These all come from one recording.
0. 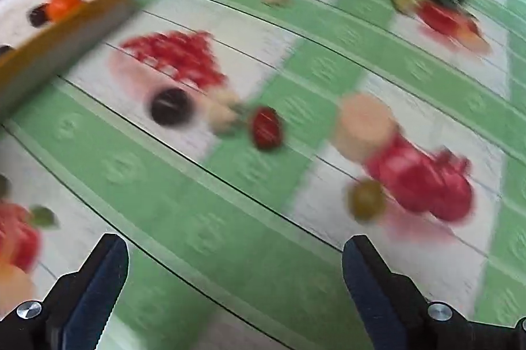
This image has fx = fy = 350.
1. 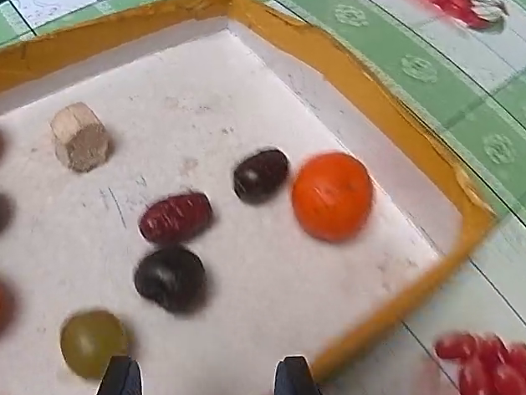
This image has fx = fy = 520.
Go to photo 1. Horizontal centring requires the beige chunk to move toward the right.
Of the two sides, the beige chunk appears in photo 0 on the right.
